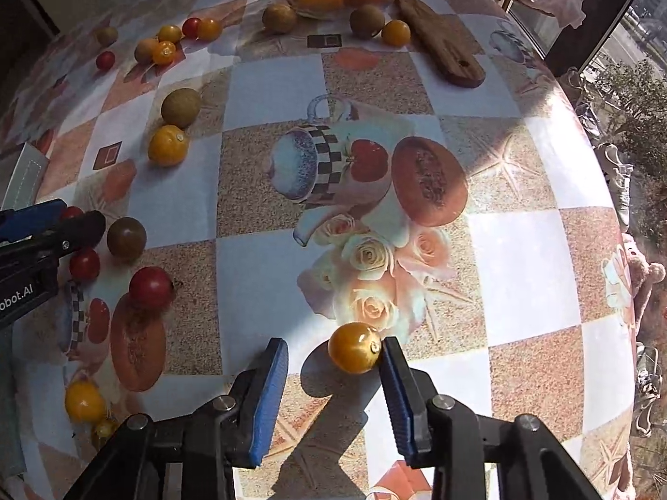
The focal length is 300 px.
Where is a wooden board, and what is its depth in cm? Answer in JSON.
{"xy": [441, 46], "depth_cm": 15.7}
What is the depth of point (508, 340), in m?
0.125
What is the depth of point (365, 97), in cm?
15.7
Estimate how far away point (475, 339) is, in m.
0.127
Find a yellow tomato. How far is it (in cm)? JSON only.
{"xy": [355, 347], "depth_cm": 11.1}
